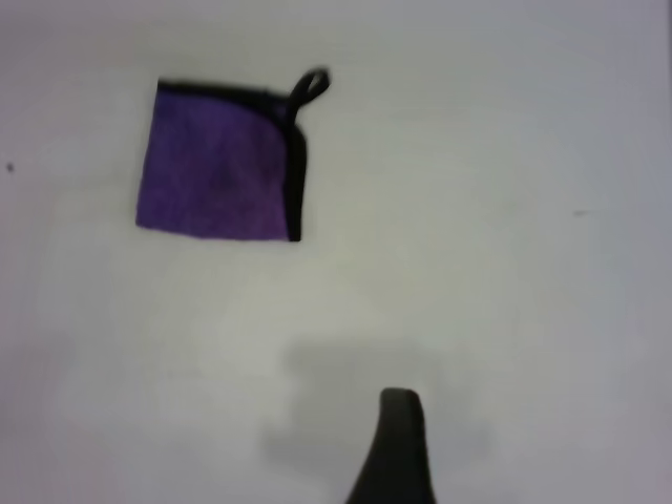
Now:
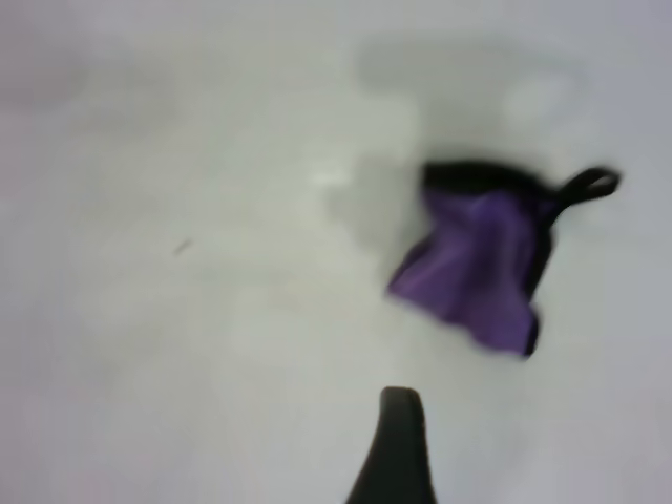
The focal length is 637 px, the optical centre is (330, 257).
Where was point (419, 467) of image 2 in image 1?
on the gripper
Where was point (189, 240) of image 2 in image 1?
[15, 163]
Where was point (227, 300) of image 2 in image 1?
[55, 214]
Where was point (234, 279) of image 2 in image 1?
[61, 193]
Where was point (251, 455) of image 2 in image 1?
[91, 368]
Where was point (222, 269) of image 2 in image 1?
[48, 185]
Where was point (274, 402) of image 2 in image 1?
[110, 308]
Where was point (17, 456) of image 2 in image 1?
out of view
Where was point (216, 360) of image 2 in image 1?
[48, 274]
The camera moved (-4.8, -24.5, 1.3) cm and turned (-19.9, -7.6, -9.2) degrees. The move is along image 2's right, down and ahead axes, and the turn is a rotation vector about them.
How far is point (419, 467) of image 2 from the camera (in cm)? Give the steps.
Same point in image 1: it moves with the camera, so can't triangulate
Depth ≈ 9.6 cm
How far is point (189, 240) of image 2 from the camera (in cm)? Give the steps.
Same point in image 1: (15, 163)
Lens distortion: small
Corrected for the turn = (15, 163) rotated by (19.9, 7.6, 9.2) degrees = (119, -121)
Shift in y = -121 − 240 = -361 px
Pixels from centre = -121 − 257 = -378 px
Depth = (focal length × move down − pixels from centre × move ahead) ÷ shift = (637 × (-24.5) − (-378) × 1.3) ÷ (-361) = (-15606.5 − (-491.4)) ÷ (-361) = -15115.1 ÷ (-361) = 41.9 cm
